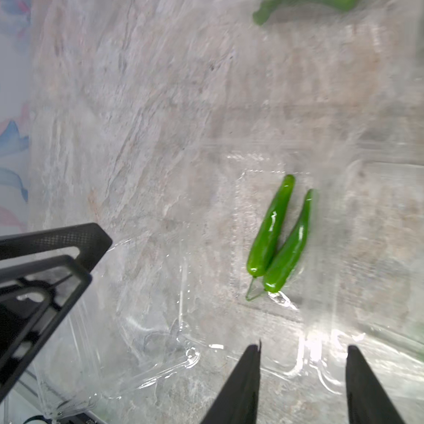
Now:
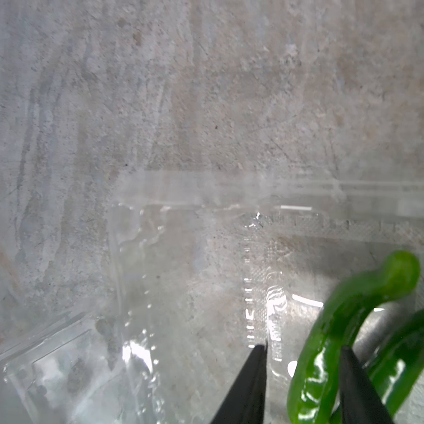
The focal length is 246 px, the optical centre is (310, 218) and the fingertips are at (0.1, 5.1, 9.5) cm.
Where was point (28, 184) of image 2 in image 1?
[123, 158]
